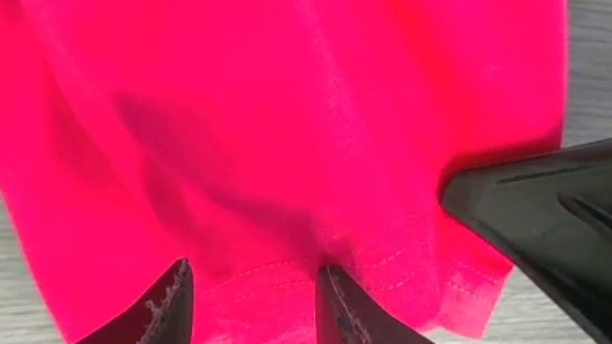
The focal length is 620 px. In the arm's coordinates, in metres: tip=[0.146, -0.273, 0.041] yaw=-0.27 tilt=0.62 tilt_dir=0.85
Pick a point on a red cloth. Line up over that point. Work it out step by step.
Red cloth: pixel (230, 47)
Going straight down, the gripper lands at: (244, 263)
Gap right in the picture ≈ -0.003 m
Gap up in the picture ≈ 0.054 m
Picture right, in the arm's axes = (cos(yaw), sin(yaw)) = (cos(-0.27), sin(-0.27)) = (0.964, -0.267)
Picture up, in the arm's axes = (-sin(yaw), cos(yaw)) = (0.267, 0.964)
Move = gap right × picture right + gap up × picture up = -0.003 × (0.964, -0.267) + 0.054 × (0.267, 0.964) = (0.012, 0.053) m
Goal = tip + move = (0.146, -0.273) + (0.012, 0.053) = (0.158, -0.220) m
Distance to move = √(0.012² + 0.053²) = 0.054 m
Lined up to begin with (within 0.02 m)? 0.054 ≥ 0.02, so no
